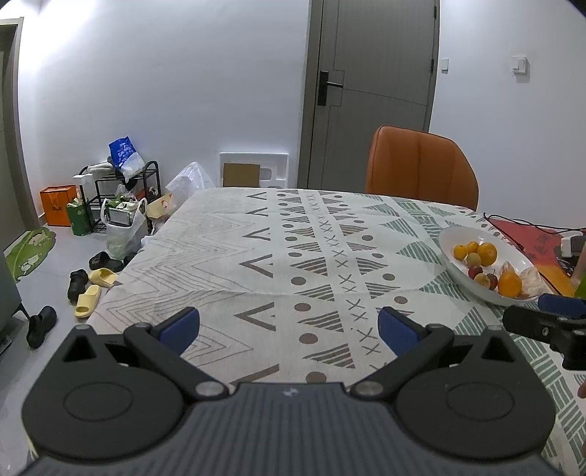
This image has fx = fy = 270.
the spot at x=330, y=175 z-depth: 181.7 centimetres
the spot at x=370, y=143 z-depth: 170.1 centimetres
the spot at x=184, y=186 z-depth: 158.7 centimetres
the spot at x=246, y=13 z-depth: 123.8 centimetres
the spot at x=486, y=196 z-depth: 110.5 centimetres
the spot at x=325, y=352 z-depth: 24.6 centimetres
